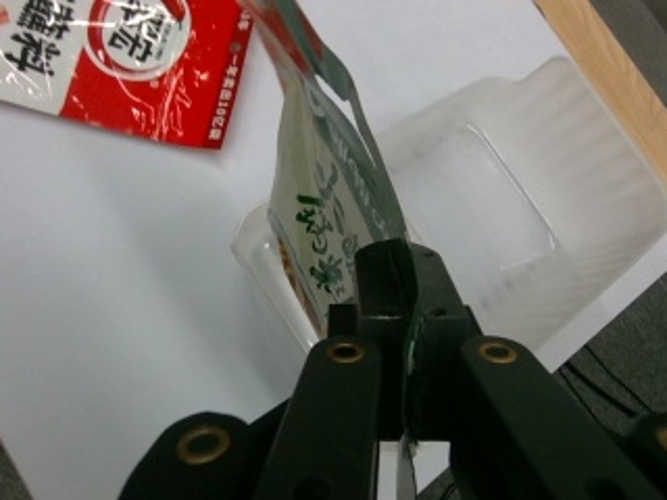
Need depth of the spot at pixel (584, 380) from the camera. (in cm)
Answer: 102.6 centimeters.
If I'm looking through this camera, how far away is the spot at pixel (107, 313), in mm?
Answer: 268 millimeters.
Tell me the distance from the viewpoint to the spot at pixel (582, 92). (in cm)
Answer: 27.5 centimeters.
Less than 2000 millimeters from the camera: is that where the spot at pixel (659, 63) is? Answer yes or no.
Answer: Yes.
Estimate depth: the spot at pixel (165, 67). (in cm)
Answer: 30.7 centimeters.
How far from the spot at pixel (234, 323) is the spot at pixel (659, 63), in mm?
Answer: 1530 millimeters.
